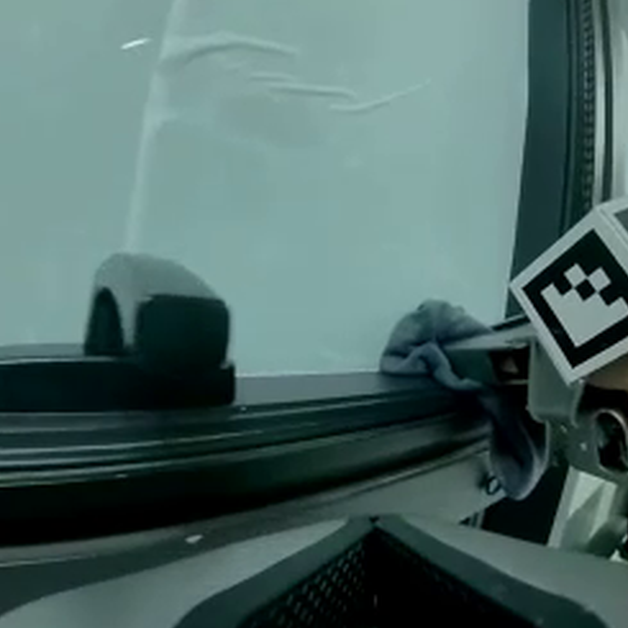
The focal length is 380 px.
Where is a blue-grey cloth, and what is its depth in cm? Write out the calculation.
Location: (413, 349)
Edges: (404, 319), (548, 462)
Apparent span = √((548 − 404)² + (462 − 319)²) = 203 px
Real span ≈ 16.0 cm
Depth = focal length × real span / apparent span = 380 × 16.0 / 203 = 30.0 cm
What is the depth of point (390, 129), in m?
0.288
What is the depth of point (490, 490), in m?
0.322
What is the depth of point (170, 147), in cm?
19.2
